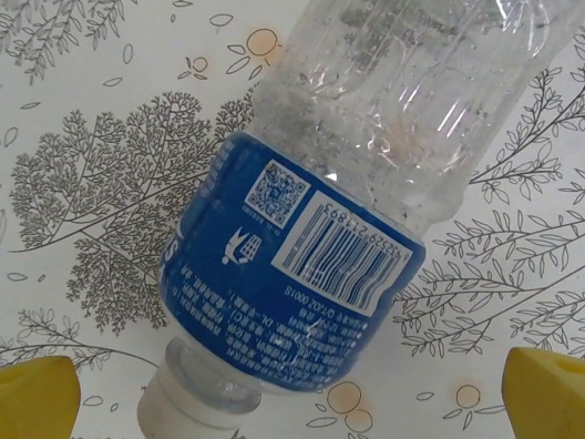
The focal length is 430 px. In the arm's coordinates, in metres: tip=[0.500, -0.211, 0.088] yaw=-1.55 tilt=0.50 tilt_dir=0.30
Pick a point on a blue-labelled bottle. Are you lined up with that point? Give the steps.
Blue-labelled bottle: at (419, 46)
Spot straight below the gripper: (289, 367)
Gap right in the image ≈ 0.040 m
Gap up in the image ≈ 0.094 m
Image right, in the arm's axes = (cos(yaw), sin(yaw)) = (cos(-1.55), sin(-1.55)) = (0.021, -1.000)
Image up, in the arm's axes = (-sin(yaw), cos(yaw)) = (1.000, 0.021)
Move = gap right × image right + gap up × image up = 0.040 × (0.021, -1.000) + 0.094 × (1.000, 0.021) = (0.095, -0.038) m
Goal = tip + move = (0.500, -0.211) + (0.095, -0.038) = (0.595, -0.249) m
Length of the move = √(0.095² + (-0.038)²) = 0.102 m
Lined up (within 0.02 m)? 0.102 ≥ 0.02, so no
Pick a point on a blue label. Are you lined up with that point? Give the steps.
Blue label: at (283, 275)
Spot straight below the gripper: (289, 367)
Gap right in the image ≈ -0.001 m
Gap up in the image ≈ 0.021 m
Image right, in the arm's axes = (cos(yaw), sin(yaw)) = (cos(-1.55), sin(-1.55)) = (0.021, -1.000)
Image up, in the arm's axes = (-sin(yaw), cos(yaw)) = (1.000, 0.021)
Move = gap right × image right + gap up × image up = -0.001 × (0.021, -1.000) + 0.021 × (1.000, 0.021) = (0.021, 0.001) m
Goal = tip + move = (0.500, -0.211) + (0.021, 0.001) = (0.521, -0.210) m
Length of the move = √(0.021² + 0.001²) = 0.021 m
Lined up (within 0.02 m)? 0.021 ≥ 0.02, so no
